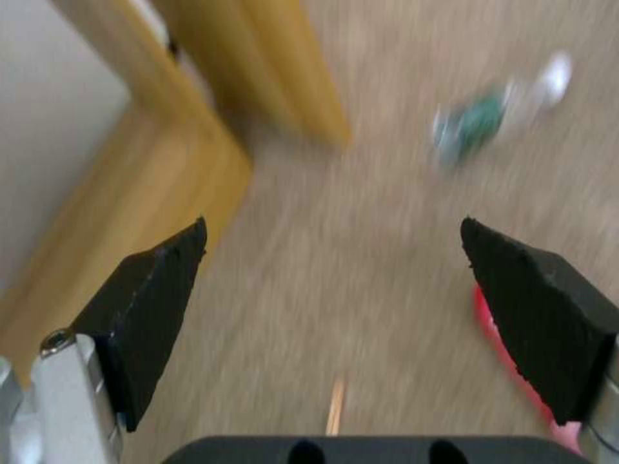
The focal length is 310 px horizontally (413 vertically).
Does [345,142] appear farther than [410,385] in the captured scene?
Yes

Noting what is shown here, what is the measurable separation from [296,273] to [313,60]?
219 mm

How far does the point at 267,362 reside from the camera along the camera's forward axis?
0.431m

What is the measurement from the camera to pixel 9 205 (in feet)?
2.340

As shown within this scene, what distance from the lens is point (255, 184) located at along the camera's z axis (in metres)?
0.563

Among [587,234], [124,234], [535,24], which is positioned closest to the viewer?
[587,234]

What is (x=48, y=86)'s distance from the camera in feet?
2.323

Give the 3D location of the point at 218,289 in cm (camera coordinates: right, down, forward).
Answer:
(-15.5, 7.0, 52.0)

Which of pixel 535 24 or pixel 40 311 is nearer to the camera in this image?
pixel 535 24

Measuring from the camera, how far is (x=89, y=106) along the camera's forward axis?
2.543ft

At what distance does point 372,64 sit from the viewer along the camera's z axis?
1.716 ft

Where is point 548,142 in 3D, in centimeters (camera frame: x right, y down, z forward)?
(26.6, -7.7, 35.2)

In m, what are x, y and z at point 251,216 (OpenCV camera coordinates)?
(-0.104, -0.021, 0.540)

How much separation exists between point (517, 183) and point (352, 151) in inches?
8.65

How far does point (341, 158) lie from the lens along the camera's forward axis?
48.7cm

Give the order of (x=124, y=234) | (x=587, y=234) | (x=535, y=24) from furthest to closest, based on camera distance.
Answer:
(x=124, y=234), (x=535, y=24), (x=587, y=234)

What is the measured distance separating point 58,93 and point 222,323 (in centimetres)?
61.8

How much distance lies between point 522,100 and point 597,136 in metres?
0.077

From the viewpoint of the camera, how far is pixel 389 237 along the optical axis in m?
0.406

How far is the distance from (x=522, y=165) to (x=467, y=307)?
0.461 ft

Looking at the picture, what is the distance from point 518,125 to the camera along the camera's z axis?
370 mm

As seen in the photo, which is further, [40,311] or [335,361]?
[40,311]

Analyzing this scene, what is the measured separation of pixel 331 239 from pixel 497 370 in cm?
22.8
